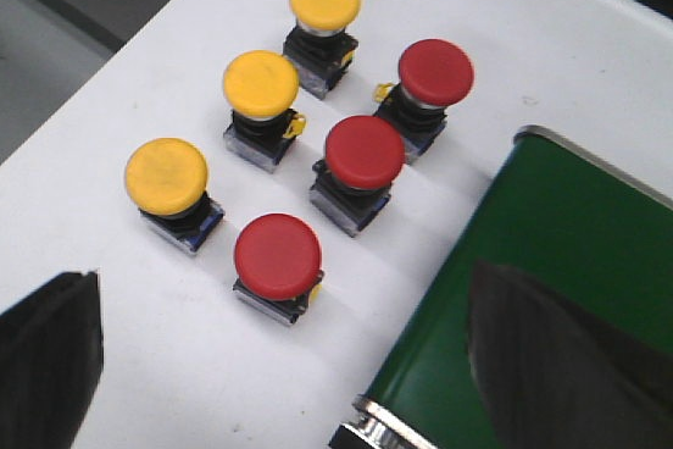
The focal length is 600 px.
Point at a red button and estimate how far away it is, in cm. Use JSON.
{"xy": [276, 250], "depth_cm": 25.8}
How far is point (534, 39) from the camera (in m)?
0.398
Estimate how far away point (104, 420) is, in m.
0.299
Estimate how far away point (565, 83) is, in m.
0.384
